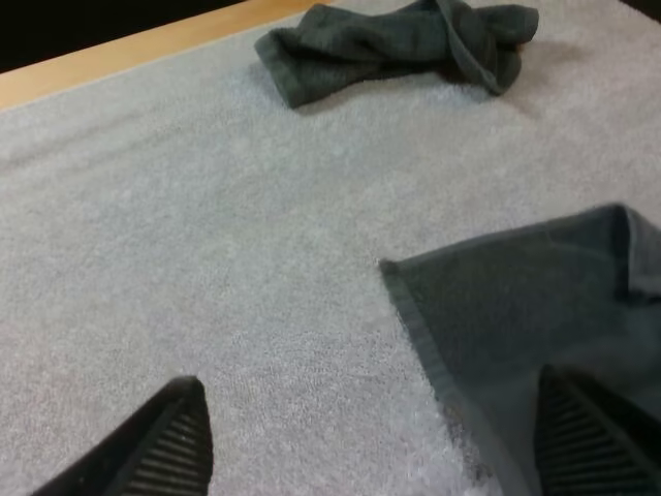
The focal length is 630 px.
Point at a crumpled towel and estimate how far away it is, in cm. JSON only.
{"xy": [398, 47], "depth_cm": 57.5}
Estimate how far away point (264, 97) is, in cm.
57.6
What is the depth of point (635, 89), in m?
0.601
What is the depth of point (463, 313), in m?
0.428
